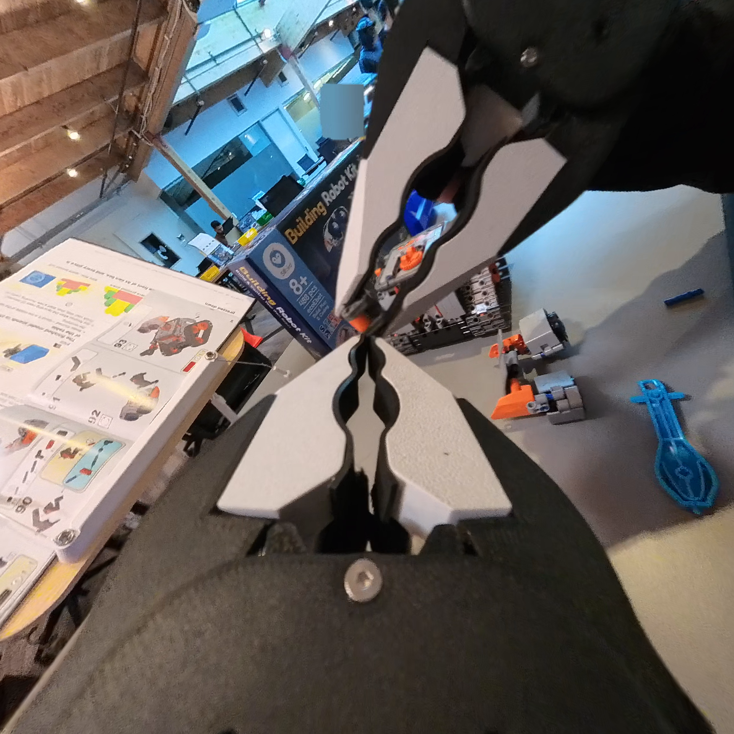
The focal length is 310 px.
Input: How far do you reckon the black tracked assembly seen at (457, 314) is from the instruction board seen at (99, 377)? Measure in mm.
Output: around 387 mm
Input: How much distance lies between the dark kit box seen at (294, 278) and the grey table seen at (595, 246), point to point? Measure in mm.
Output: around 376 mm
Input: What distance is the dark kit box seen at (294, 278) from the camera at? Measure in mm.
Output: around 418 mm
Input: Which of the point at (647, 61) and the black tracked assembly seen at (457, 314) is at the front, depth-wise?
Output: the point at (647, 61)
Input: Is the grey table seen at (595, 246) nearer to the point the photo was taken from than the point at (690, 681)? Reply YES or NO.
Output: NO
